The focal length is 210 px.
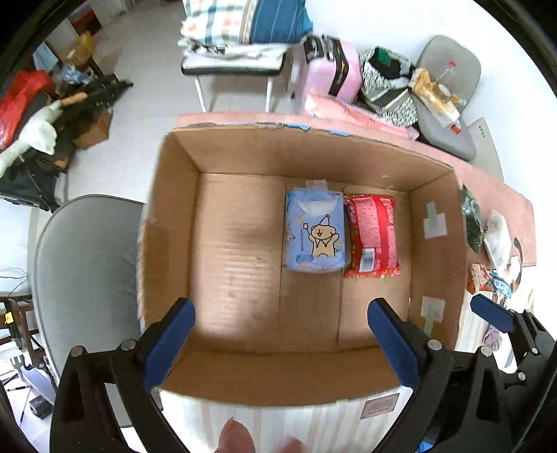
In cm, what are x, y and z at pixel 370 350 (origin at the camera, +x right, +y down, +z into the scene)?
(12.8, 16.0, 25.0)

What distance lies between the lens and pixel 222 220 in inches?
10.37

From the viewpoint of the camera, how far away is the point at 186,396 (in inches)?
5.56

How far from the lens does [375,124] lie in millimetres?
730

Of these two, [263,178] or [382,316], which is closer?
[382,316]

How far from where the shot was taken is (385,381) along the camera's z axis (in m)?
0.17

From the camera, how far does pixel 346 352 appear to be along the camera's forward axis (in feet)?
0.82

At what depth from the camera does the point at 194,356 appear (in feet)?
0.72

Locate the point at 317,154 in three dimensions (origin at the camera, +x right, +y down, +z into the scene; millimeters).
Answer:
(41, -88, 216)

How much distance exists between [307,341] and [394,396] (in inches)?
9.15

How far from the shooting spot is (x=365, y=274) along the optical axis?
10.26 inches

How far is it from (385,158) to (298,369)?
0.26 metres

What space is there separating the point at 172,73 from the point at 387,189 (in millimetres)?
1651

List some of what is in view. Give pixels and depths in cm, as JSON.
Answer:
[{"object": "cardboard box", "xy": [432, 223], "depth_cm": 24.1}, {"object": "blue tissue pack", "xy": [315, 232], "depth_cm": 24.9}]

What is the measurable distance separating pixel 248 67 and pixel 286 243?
2.518 feet

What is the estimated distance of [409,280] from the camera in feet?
0.91

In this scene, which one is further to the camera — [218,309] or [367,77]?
[367,77]

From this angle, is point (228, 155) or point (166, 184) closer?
point (166, 184)
